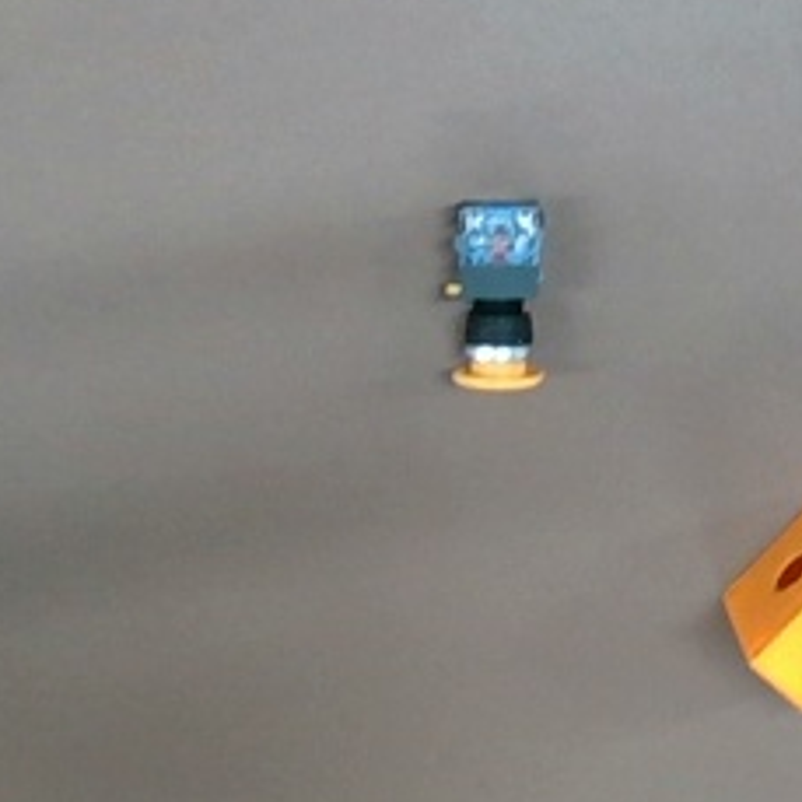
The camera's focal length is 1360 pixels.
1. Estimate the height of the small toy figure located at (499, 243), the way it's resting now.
It stands 29 millimeters high.
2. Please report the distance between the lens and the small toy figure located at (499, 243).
I'd estimate 557 millimeters.
